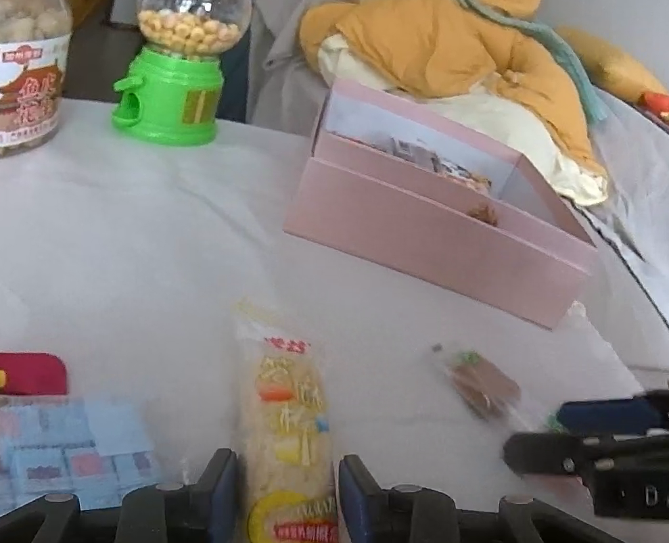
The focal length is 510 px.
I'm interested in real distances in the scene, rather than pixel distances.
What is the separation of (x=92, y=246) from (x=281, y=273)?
0.10m

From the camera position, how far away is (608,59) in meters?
1.04

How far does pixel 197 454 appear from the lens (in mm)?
160

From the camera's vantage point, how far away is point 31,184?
0.852ft

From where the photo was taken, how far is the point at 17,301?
185mm

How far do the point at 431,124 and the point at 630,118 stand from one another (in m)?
0.85

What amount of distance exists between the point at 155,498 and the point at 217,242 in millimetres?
197

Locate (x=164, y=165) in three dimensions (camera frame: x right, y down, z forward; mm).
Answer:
(-115, -76, 330)

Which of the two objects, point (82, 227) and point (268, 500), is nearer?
point (268, 500)

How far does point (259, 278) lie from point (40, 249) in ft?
0.37

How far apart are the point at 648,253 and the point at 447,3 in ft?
2.27

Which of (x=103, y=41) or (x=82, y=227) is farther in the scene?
(x=103, y=41)

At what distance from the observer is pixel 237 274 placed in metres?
0.26

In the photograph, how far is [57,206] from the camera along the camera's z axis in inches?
9.86

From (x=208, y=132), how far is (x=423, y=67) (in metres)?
0.71

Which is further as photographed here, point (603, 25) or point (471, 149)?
point (603, 25)

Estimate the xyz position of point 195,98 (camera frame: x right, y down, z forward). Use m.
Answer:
(-0.101, -0.133, 0.358)

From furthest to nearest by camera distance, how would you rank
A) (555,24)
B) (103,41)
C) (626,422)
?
(103,41), (555,24), (626,422)

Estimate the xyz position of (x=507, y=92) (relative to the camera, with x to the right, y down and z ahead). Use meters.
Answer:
(0.347, -0.362, 0.929)

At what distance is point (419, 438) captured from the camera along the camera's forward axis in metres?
0.21

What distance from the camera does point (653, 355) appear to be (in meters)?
0.64

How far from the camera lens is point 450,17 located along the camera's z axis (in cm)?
99.5

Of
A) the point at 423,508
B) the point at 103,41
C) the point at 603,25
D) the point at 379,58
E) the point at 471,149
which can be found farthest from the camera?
the point at 103,41
